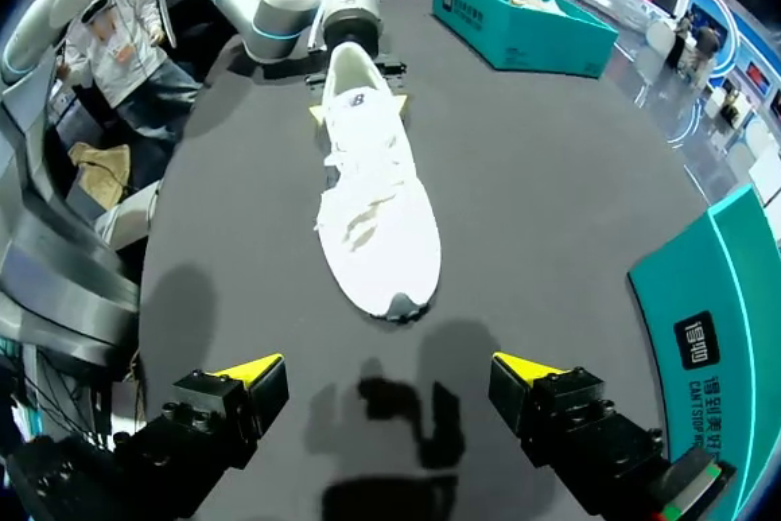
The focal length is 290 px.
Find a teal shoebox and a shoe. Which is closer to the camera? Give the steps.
Teal shoebox: at (515, 38), depth ≈ 34.9 cm
Shoe: at (377, 230), depth ≈ 22.0 cm
Compare the depths: 22.0 < 34.9
Closer to the camera: shoe
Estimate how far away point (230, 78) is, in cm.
48.7
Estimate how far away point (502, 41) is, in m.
0.36
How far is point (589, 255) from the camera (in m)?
0.26
